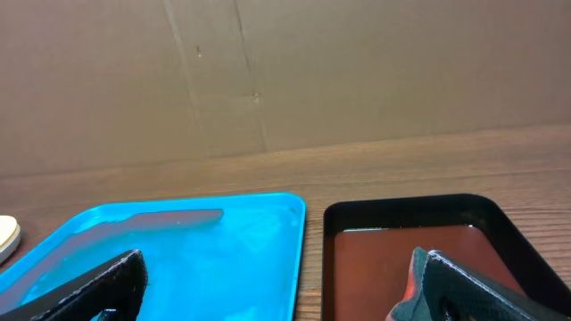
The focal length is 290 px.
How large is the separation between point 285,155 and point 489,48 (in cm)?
42.3

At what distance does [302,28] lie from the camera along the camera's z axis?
0.540 meters

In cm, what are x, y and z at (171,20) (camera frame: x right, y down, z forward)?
(-22.0, -27.6, 56.9)

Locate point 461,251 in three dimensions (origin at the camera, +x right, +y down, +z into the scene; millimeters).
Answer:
(191, 99, 307)

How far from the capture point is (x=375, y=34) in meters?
0.525

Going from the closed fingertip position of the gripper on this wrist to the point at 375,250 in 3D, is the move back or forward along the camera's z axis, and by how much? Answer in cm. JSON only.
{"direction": "forward", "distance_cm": 23.8}

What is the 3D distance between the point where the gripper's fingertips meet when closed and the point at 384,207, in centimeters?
28.5

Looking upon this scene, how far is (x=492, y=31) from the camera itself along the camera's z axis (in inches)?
19.51

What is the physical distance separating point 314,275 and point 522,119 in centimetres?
52.3

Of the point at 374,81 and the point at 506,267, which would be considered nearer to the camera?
the point at 506,267

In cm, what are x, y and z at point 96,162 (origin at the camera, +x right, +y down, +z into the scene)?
(-48.8, 0.9, 75.3)

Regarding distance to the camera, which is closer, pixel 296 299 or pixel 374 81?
pixel 296 299

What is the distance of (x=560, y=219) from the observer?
1.082 feet

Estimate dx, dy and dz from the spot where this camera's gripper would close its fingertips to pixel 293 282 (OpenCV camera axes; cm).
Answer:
(1.1, 9.1, 20.1)

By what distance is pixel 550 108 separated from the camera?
20.96 inches

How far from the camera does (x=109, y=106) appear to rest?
67.4 cm

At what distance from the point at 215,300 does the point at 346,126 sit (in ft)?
1.392

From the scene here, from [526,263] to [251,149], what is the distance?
51.5 cm

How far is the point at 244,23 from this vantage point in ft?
1.812

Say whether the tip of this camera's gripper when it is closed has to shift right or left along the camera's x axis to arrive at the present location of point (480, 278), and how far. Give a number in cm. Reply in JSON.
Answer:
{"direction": "right", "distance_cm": 5.1}

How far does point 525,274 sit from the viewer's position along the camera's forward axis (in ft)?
0.840

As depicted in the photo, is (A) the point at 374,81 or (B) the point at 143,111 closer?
(A) the point at 374,81

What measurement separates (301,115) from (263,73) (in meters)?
0.115

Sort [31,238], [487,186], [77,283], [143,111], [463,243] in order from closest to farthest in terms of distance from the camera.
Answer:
[77,283], [463,243], [487,186], [31,238], [143,111]

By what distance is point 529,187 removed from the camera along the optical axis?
1.276 ft

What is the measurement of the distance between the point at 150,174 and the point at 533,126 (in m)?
0.796

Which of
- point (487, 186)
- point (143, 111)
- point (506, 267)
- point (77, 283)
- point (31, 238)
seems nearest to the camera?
point (77, 283)
